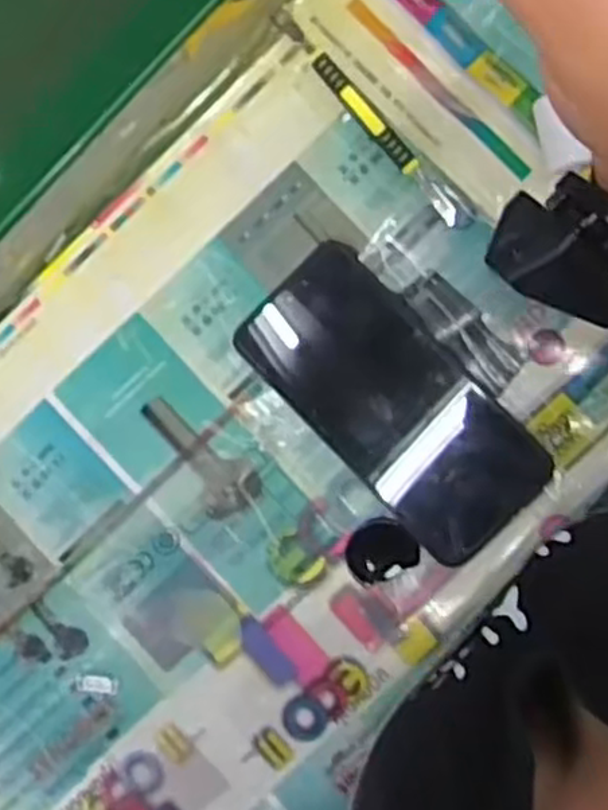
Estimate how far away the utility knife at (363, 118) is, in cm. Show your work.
Edge pixels: (315, 55), (414, 172)
Physical size across the line of sight: about 8.0 cm
Size in the image = sqrt((414 - 315)^2 + (172 - 55)^2) = 153 px
Focal length: about 930 px
Distance from the camera = focal length * physical size / size in the image = 930 * 8.0 / 153 = 48.6 cm
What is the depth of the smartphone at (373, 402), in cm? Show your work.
Edge pixels: (280, 283), (508, 524)
Physical size across the line of sight: about 17.2 cm
Size in the image = sqrt((508 - 280)^2 + (524 - 283)^2) = 332 px
Distance from the camera = focal length * physical size / size in the image = 930 * 17.2 / 332 = 48.2 cm
